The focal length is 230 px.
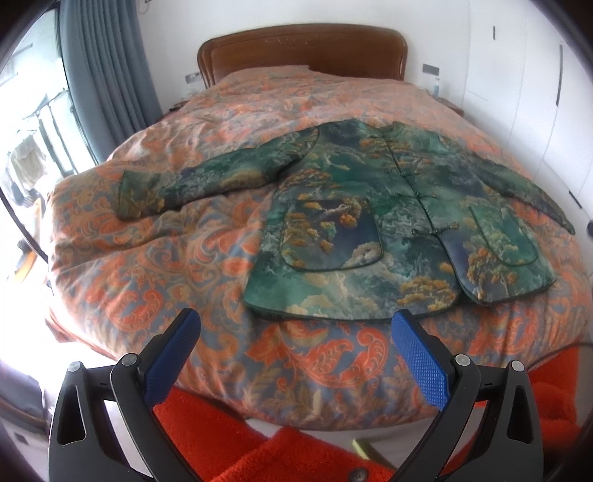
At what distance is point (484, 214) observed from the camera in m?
0.259

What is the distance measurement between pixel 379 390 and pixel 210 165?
44.3 centimetres

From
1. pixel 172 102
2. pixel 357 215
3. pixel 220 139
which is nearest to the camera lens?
pixel 357 215

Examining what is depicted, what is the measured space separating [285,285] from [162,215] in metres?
0.246

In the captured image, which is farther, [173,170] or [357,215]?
[173,170]

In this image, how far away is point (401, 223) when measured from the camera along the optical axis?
0.862 feet

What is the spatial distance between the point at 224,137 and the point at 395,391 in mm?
631

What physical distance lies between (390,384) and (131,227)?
41.2 centimetres

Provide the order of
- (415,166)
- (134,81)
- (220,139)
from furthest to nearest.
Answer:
(134,81)
(220,139)
(415,166)

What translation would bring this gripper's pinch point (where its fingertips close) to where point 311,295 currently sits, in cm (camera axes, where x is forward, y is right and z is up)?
(8.5, 1.6, -1.1)

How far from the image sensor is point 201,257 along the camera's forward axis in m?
0.284

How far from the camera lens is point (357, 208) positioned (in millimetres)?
285

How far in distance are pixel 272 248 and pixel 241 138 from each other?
383 mm

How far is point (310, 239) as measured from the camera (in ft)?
0.845

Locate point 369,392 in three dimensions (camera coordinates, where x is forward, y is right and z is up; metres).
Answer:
(0.177, 0.070, -0.138)

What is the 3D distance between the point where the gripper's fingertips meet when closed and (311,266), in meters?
0.107

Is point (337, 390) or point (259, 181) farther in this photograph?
point (259, 181)

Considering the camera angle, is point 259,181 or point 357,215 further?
point 259,181

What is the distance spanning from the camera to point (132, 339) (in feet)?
0.609

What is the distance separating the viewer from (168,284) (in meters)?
0.243

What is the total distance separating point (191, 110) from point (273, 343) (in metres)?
1.162

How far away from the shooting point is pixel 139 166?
0.423m

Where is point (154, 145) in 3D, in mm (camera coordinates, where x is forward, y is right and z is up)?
(542, -419, 302)

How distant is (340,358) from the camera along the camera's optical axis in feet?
0.636

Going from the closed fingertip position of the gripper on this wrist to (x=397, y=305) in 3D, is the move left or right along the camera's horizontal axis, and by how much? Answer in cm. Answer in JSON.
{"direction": "right", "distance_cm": 9.6}

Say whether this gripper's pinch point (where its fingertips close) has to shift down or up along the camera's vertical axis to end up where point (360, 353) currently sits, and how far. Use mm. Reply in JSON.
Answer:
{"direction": "down", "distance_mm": 64}

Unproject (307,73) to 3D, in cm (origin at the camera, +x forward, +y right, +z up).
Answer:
(125.0, 8.1, 119.3)
